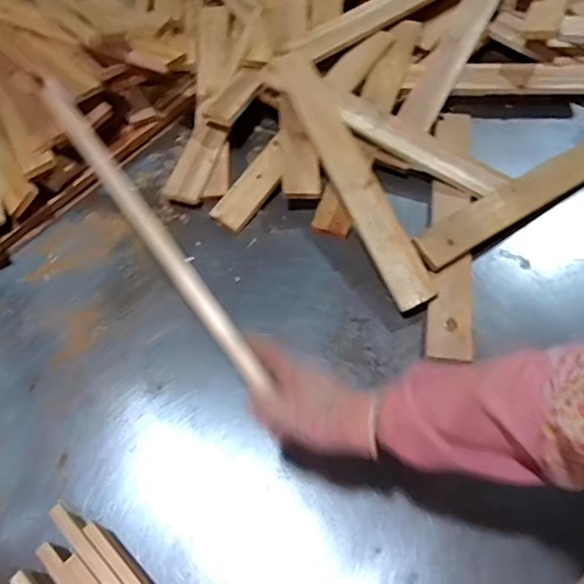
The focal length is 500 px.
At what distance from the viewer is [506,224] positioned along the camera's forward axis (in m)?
0.773

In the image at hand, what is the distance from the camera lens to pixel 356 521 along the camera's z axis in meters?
0.590

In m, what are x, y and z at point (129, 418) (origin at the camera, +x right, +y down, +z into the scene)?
(-0.220, 0.171, 0.679)

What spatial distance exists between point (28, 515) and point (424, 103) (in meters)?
0.887

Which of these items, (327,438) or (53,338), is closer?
(327,438)

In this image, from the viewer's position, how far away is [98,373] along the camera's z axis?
0.705 metres

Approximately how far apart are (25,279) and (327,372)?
49.0 centimetres

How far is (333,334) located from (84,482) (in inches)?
14.88

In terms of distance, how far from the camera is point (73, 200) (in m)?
0.868

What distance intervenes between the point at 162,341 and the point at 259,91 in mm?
467

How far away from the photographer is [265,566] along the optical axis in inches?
22.73

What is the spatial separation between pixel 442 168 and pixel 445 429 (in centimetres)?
51.0

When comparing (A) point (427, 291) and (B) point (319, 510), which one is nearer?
(B) point (319, 510)

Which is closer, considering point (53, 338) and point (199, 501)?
point (199, 501)

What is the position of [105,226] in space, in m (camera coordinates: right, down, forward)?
(-0.308, -0.107, 0.826)

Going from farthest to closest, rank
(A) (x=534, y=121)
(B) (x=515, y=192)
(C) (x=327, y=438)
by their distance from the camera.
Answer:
(A) (x=534, y=121) > (B) (x=515, y=192) > (C) (x=327, y=438)

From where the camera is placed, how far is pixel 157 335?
0.729 meters

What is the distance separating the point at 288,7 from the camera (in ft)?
3.136

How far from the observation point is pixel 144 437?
666 millimetres

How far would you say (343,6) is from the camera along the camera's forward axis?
1012 mm

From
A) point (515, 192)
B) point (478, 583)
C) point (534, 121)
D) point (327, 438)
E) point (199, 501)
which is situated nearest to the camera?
point (327, 438)

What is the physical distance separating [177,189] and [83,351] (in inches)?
11.87

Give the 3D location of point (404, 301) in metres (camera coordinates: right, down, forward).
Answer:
(0.158, 0.013, 0.709)
